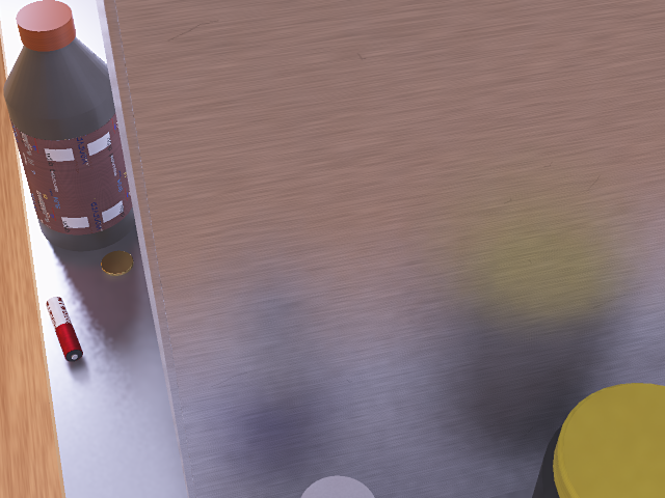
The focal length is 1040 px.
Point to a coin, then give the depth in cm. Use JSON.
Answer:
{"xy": [116, 263], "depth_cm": 64.9}

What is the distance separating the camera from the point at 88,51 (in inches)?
23.32

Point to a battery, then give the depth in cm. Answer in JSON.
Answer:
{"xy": [63, 329], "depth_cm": 60.2}

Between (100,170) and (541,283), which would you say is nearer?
(541,283)

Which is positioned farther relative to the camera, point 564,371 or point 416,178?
point 564,371

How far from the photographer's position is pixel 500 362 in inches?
17.84

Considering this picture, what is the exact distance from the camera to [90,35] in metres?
0.817

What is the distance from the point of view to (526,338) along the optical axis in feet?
1.461

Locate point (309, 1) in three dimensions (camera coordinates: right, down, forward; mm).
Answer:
(-7, -70, 295)

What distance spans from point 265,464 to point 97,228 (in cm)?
24.4

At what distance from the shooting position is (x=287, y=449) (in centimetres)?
45.8

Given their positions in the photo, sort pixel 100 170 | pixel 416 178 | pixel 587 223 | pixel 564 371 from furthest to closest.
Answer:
pixel 100 170 > pixel 564 371 > pixel 587 223 > pixel 416 178

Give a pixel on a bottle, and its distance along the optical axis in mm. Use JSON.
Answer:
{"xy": [68, 132], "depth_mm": 589}

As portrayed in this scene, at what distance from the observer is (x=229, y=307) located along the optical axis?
0.380 meters

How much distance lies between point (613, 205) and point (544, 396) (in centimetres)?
12.2

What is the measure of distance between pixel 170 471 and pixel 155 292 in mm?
209

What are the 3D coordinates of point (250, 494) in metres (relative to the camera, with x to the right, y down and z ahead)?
(-0.037, 0.112, 0.477)

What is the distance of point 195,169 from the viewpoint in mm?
329

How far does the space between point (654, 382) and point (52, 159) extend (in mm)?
351

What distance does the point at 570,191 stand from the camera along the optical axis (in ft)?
1.259
